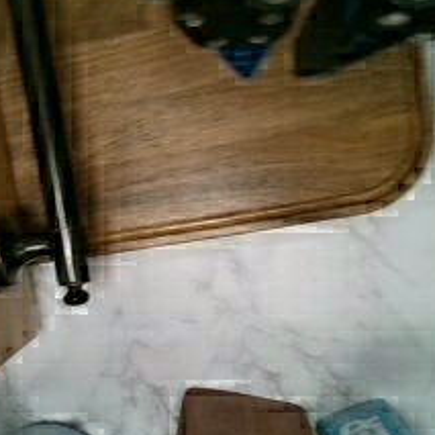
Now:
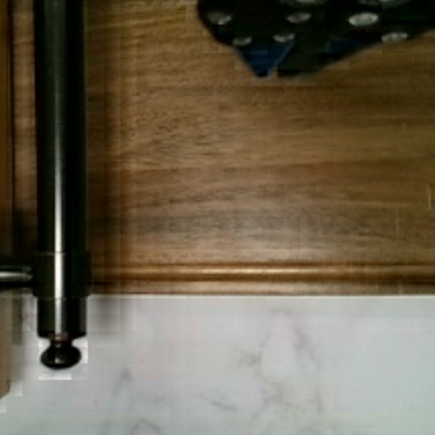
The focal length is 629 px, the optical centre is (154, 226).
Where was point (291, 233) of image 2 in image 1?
[218, 194]
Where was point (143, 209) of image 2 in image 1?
[112, 191]
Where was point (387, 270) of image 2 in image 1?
[285, 209]
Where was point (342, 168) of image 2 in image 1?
[246, 143]
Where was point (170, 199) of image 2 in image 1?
[130, 181]
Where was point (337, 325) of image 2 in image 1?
[259, 253]
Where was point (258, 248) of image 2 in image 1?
[197, 207]
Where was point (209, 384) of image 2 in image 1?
[177, 309]
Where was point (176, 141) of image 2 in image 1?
[129, 139]
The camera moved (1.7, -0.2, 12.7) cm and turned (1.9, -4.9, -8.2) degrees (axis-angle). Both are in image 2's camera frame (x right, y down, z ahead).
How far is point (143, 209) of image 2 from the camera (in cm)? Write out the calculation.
Match in image 1: (112, 191)
Lens distortion: small
Corrected for the turn = (112, 191) rotated by (-1.9, 4.9, 8.2) degrees = (170, 210)
Shift in x = 170 - 143 = 27 px
Pixels from centre = 170 - 154 = 16 px
Depth = (focal length * move right - pixels from centre * move ahead) / shift = (629 * 1.7 - 16 * 12.7) / 27 = (1069.3 - 203.2) / 27 = 866.1 / 27 = 32.1 cm
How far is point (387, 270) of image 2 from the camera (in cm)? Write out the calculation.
Match in image 1: (285, 209)
Lens distortion: small
Corrected for the turn = (285, 209) rotated by (-1.9, 4.9, 8.2) degrees = (342, 253)
Shift in x = 342 - 387 = -45 px
Pixels from centre = 342 - 154 = 188 px
Depth = (focal length * move right - pixels from centre * move ahead) / shift = (629 * 1.7 - 188 * 12.7) / (-45) = (1069.3 - 2387.6) / (-45) = -1318.3 / (-45) = 29.3 cm
